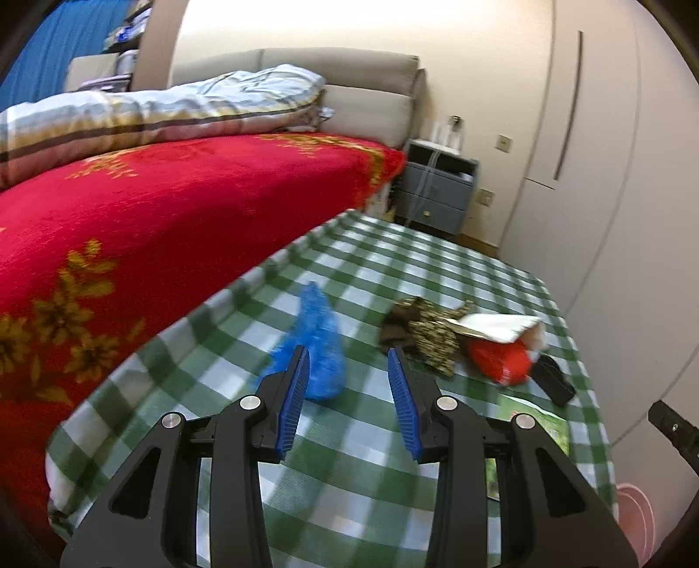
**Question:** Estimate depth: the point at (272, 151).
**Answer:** 429 millimetres

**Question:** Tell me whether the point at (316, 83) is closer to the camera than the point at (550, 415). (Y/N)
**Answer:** N

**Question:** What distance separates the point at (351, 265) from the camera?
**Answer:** 385 millimetres

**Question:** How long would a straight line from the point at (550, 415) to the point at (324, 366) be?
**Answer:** 245 millimetres

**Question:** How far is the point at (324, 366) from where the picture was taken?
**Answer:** 194 millimetres

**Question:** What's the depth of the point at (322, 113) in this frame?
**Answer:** 1065 millimetres

